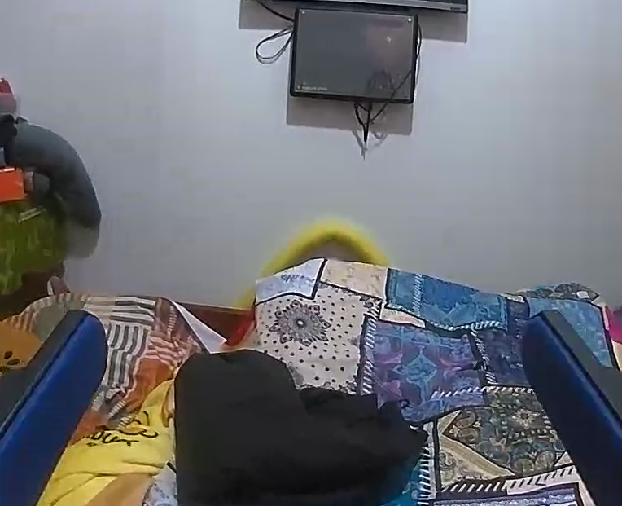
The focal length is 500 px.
Depth to pixel 134,11, please. Measure in cm.
150 cm
What distance separates pixel 264,125 from pixel 134,11? Measure in cm.
61 cm
What is the depth value of pixel 210,90? Measure in cm.
158 cm
Quick one: depth of pixel 268,2? Measure in cm.
148 cm
what is distance between pixel 380,220 and pixel 210,90
Measure in cm.
72 cm
